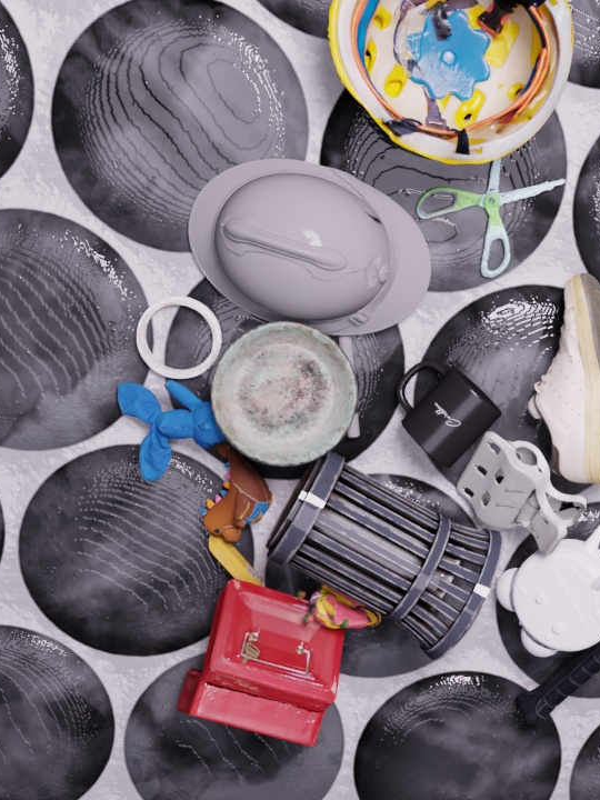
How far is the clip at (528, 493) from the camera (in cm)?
117.7
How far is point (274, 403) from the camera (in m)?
1.101
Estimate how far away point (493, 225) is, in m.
1.134
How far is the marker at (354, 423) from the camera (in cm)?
117.6
